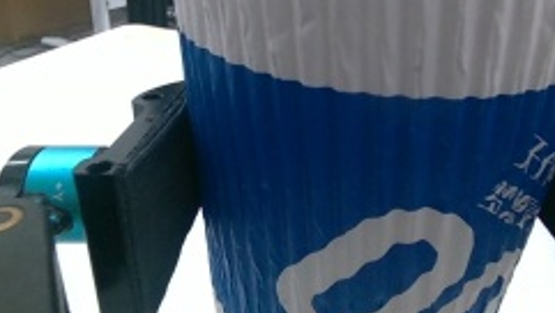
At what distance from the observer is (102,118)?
40.7cm

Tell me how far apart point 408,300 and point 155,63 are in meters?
0.48

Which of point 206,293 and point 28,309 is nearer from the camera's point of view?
point 28,309

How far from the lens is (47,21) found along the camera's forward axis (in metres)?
2.44

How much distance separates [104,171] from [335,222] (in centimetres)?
3.3

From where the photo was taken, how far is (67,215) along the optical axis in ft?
0.27

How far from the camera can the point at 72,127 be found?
39.0 centimetres

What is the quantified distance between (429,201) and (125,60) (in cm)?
50.2

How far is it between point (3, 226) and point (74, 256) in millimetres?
222

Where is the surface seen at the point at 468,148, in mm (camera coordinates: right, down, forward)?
(23, -1, 59)

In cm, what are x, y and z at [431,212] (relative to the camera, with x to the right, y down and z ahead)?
(2.0, 0.7, 6.4)

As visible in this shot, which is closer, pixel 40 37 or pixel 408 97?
pixel 408 97

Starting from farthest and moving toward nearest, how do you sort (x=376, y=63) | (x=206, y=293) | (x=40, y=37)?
(x=40, y=37) > (x=206, y=293) > (x=376, y=63)

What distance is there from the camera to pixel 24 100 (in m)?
0.43

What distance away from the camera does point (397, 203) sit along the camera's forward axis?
0.205ft

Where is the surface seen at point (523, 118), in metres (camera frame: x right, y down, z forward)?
(0.030, -0.005, 0.059)

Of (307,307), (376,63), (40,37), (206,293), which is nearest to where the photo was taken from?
(376,63)

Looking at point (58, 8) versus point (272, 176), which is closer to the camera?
point (272, 176)

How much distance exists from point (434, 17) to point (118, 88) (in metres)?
0.44

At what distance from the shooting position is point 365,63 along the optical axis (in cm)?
5.2

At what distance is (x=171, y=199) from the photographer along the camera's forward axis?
8.4 centimetres

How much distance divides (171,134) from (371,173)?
3.6 cm

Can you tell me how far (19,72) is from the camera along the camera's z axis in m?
0.48
